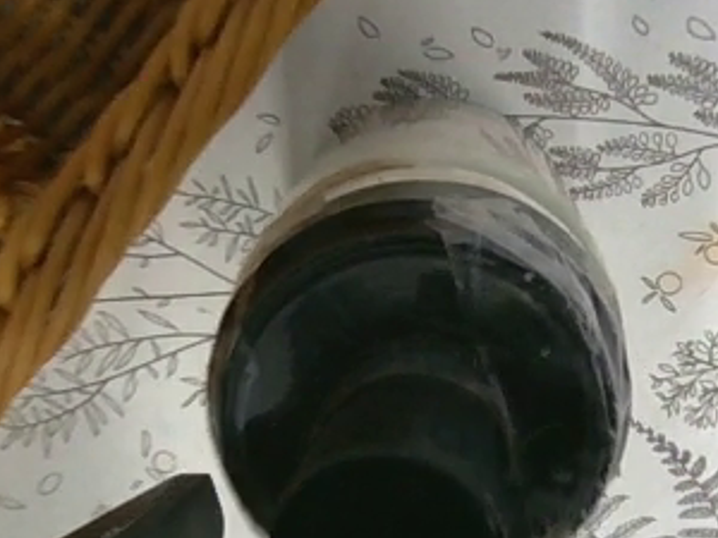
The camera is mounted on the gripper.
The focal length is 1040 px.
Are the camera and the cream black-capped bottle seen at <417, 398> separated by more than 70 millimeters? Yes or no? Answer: yes
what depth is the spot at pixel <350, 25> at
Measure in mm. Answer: I'd estimate 232 millimeters.
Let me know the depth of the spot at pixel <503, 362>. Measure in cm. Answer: Estimated at 12 centimeters.
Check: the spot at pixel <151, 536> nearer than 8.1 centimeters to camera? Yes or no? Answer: no
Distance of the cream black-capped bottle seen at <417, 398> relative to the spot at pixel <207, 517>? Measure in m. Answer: They're about 0.05 meters apart.
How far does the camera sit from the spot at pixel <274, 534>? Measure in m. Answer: I'd say 0.11 meters.
